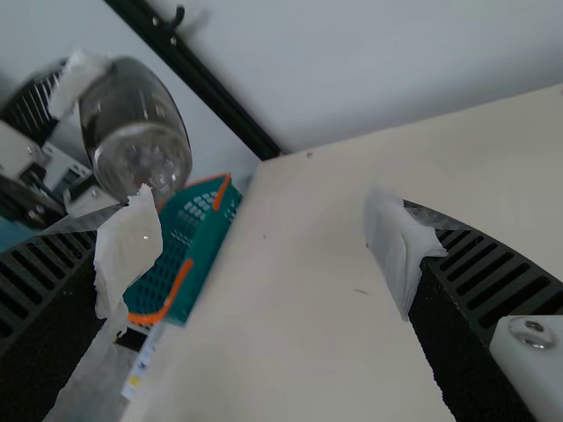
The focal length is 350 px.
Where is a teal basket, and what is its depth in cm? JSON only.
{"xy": [196, 211], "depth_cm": 100.5}
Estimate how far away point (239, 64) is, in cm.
68.7
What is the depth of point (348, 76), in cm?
62.2
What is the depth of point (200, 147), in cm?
98.6
